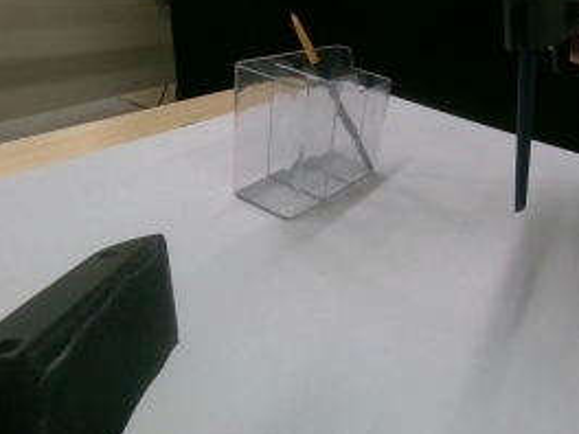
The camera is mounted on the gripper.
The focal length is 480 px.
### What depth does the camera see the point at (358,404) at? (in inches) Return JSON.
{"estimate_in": 8.7}

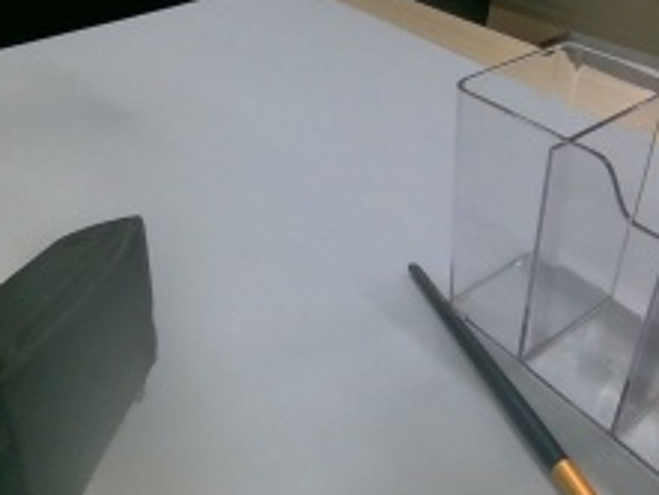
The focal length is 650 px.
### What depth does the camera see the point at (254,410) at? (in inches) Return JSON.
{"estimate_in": 9.4}

